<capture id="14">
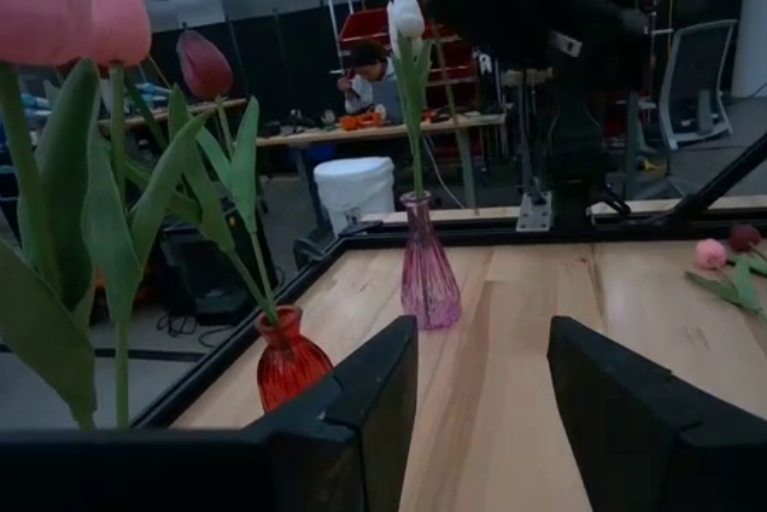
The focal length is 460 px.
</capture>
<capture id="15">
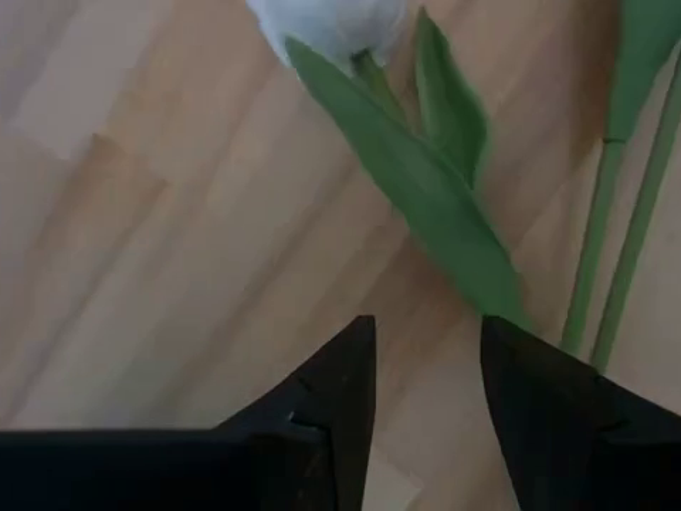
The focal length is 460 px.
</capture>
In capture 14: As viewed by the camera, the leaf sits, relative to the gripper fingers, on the left.
